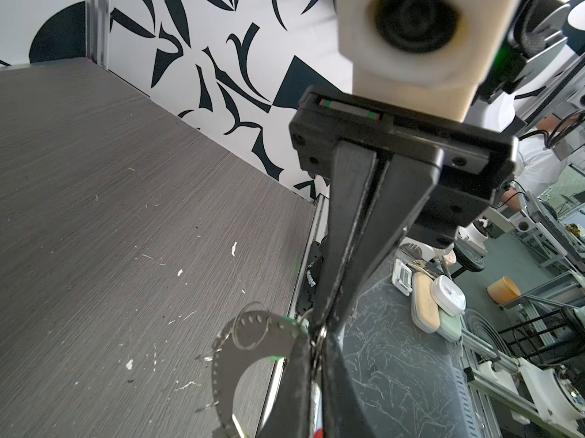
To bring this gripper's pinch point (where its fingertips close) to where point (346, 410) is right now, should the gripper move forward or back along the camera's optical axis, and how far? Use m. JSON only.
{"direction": "back", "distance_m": 0.035}

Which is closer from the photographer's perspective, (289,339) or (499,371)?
(289,339)

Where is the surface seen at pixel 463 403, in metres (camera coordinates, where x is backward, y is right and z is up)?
(-0.551, 0.400, -0.402)

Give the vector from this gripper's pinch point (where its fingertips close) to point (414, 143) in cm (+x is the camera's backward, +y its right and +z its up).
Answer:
(-0.2, 4.3, 7.7)

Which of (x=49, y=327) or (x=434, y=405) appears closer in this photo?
(x=49, y=327)

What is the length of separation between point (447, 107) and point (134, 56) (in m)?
0.879

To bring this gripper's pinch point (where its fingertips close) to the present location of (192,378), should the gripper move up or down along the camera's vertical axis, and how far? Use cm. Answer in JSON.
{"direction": "down", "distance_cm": 16.2}

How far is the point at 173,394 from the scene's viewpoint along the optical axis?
0.348 m

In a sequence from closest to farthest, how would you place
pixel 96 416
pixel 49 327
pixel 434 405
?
pixel 96 416
pixel 49 327
pixel 434 405

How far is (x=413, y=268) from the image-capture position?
760 mm

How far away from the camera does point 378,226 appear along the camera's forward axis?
0.097 metres

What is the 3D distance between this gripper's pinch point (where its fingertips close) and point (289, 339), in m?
0.027

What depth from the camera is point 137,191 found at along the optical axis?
0.507m

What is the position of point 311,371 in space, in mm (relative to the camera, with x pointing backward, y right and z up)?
(-84, 7, -48)

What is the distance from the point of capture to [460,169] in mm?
106

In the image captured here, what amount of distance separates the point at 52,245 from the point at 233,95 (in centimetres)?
51.2

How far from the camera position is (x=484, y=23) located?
0.042 m

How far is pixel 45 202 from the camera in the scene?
1.379 feet

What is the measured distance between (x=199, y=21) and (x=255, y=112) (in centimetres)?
23.3

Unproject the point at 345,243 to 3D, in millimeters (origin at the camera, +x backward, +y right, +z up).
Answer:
(-100, 22, -9)

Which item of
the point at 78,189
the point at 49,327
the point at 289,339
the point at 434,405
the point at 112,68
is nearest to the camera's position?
the point at 289,339

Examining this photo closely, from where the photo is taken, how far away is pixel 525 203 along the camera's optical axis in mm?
523

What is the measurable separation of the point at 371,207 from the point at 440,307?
72.2cm

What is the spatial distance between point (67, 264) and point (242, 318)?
15.08 inches

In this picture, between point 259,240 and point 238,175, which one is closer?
point 259,240

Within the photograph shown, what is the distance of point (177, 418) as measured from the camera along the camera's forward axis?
335mm

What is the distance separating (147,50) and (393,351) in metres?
0.956
